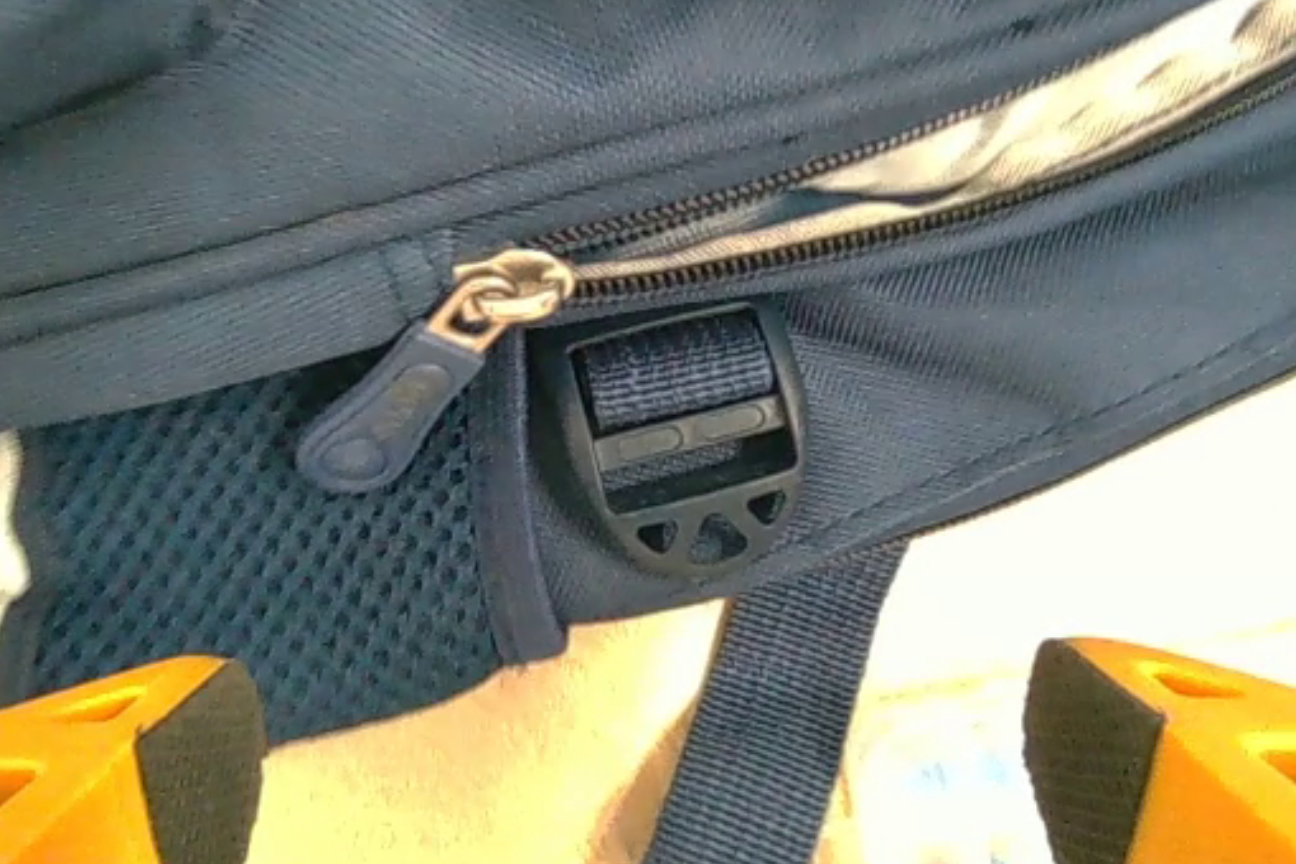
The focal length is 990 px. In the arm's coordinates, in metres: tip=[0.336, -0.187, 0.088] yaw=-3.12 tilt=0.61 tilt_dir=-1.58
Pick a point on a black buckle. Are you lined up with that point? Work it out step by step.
Black buckle: at (684, 461)
Spot straight below the gripper: (626, 625)
Gap right in the picture ≈ 0.007 m
Gap up in the picture ≈ 0.022 m
Picture right, in the arm's axes = (cos(yaw), sin(yaw)) = (cos(-3.12), sin(-3.12)) = (-1.000, -0.022)
Picture up, in the arm's axes = (-sin(yaw), cos(yaw)) = (0.022, -1.000)
Move = gap right · picture right + gap up · picture up = 0.007 · (-1.000, -0.022) + 0.022 · (0.022, -1.000) = (-0.007, -0.022) m
Target = tip + move = (0.336, -0.187) + (-0.007, -0.022) = (0.329, -0.209) m
Distance to move = √((-0.007)² + (-0.022)²) = 0.023 m
Lined up (within 0.02 m)? 0.023 ≥ 0.02, so no
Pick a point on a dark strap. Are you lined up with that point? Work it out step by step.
Dark strap: at (768, 740)
Spot straight below the gripper: (626, 625)
Gap right in the picture ≈ 0.024 m
Gap up in the picture ≈ -0.022 m
Picture right, in the arm's axes = (cos(yaw), sin(yaw)) = (cos(-3.12), sin(-3.12)) = (-1.000, -0.022)
Picture up, in the arm's axes = (-sin(yaw), cos(yaw)) = (0.022, -1.000)
Move = gap right · picture right + gap up · picture up = 0.024 · (-1.000, -0.022) + (-0.022) · (0.022, -1.000) = (-0.024, 0.021) m
Target = tip + move = (0.336, -0.187) + (-0.024, 0.021) = (0.312, -0.166) m
Distance to move = √((-0.024)² + 0.021²) = 0.032 m
Lined up (within 0.02 m)? 0.032 ≥ 0.02, so no
